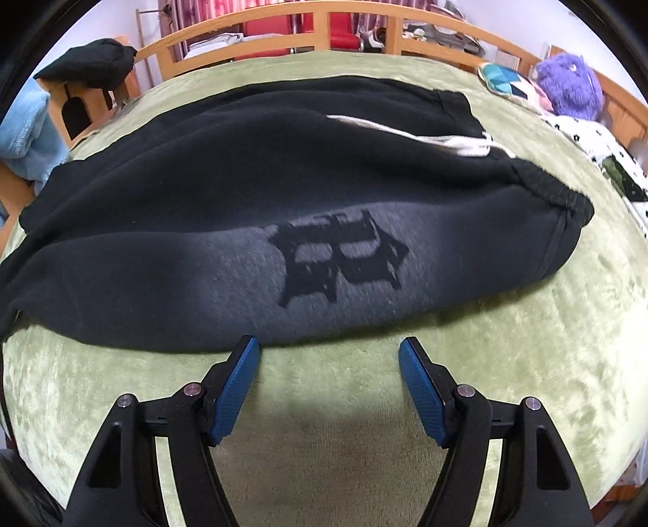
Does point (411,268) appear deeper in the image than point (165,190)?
no
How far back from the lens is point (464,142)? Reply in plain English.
The z-distance from the camera to point (464,142) is 22.0 cm.
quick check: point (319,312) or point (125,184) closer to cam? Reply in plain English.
Looking at point (319,312) and point (125,184), what sits nearer the lens is point (319,312).
